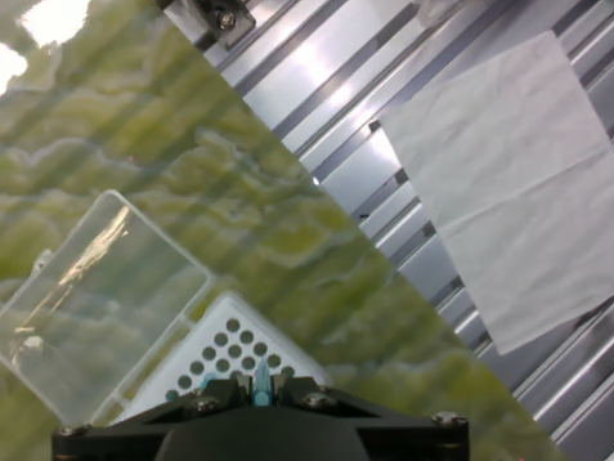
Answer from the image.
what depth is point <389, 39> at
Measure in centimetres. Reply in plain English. Estimated at 40.4 centimeters.
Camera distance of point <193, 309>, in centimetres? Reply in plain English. Looks like 38.1 centimeters.
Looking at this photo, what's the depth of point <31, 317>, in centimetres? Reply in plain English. 37.2 centimeters, roughly.
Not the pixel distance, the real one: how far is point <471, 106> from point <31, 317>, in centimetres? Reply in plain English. 32.7 centimeters
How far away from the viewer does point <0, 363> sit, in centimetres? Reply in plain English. I'd say 37.0 centimeters.
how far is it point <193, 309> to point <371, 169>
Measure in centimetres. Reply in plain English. The distance is about 15.3 centimeters.
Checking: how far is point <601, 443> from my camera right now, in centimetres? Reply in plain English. It's 41.1 centimeters away.
